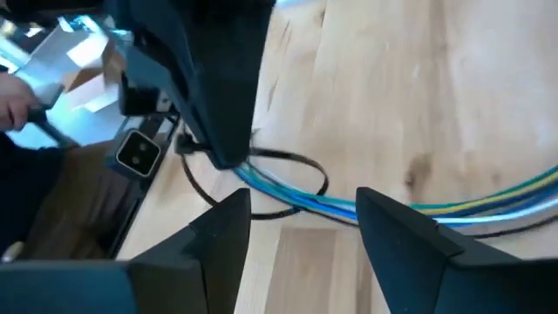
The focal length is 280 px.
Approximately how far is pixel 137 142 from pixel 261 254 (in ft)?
0.66

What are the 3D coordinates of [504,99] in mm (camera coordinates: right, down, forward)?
(152, -38, 189)

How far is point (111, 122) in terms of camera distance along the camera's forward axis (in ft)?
7.05

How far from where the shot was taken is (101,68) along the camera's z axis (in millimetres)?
2279

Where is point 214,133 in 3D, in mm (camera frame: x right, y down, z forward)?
(-25, -9, 112)

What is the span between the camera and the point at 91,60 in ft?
7.82

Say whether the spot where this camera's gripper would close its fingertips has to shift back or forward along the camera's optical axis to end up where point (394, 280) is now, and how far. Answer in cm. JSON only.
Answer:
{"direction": "back", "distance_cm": 3.1}

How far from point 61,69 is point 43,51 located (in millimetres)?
1321

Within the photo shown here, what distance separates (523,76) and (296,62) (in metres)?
0.20

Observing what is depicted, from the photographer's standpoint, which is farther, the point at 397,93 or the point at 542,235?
the point at 397,93

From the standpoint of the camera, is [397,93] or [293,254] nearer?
[293,254]

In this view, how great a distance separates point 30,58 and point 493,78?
4924 mm

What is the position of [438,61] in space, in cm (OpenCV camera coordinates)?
(13.2, -7.8, 23.2)

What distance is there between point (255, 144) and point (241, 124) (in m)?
0.17

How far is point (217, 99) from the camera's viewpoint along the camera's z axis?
11.3cm

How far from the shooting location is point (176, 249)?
6.1 cm

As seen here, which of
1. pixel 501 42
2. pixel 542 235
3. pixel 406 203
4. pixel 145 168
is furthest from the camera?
pixel 145 168

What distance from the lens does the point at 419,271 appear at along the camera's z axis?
0.07 m

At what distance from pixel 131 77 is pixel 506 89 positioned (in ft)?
0.78

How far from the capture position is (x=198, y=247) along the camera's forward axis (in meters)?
0.06

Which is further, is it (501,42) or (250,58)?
(501,42)

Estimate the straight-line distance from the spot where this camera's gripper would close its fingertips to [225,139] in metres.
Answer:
0.04

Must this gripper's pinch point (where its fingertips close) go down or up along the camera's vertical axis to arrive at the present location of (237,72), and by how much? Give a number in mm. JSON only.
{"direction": "up", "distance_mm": 53}

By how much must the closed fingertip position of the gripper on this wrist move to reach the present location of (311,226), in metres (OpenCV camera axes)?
(0.014, 0.032, 0.097)

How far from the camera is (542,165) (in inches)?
6.17

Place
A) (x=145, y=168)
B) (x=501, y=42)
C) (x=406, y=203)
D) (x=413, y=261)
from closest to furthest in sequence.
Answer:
(x=413, y=261), (x=406, y=203), (x=501, y=42), (x=145, y=168)

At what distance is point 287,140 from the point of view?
266 mm
